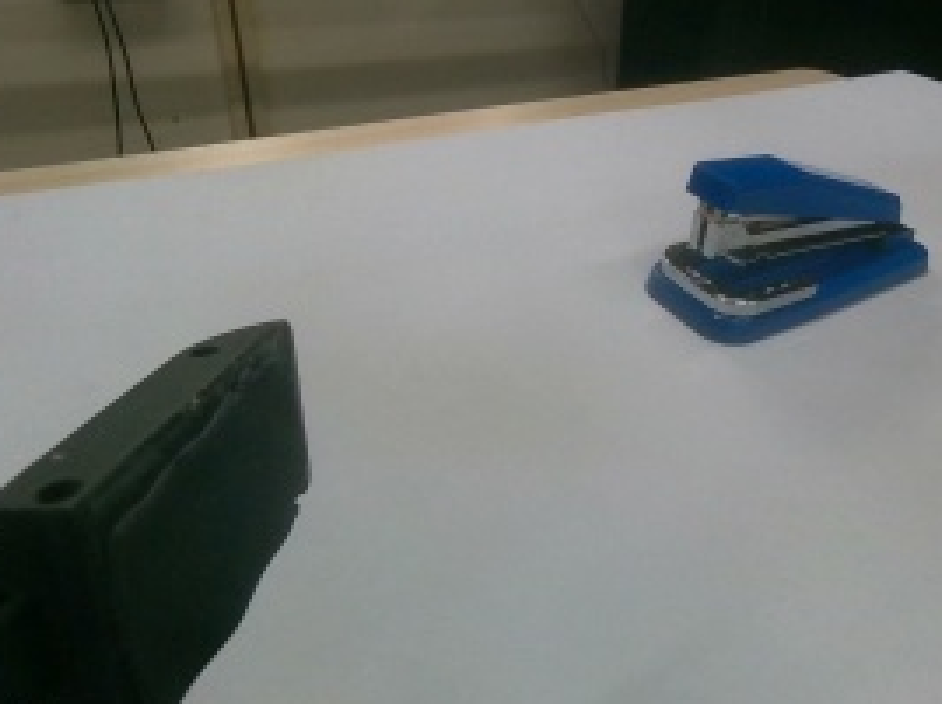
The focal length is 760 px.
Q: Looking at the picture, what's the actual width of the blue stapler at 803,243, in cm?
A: I'd put it at 7.0 centimetres.
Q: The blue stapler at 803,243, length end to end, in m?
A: It measures roughly 0.110 metres.
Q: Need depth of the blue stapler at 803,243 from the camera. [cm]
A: Close to 31.4 centimetres.
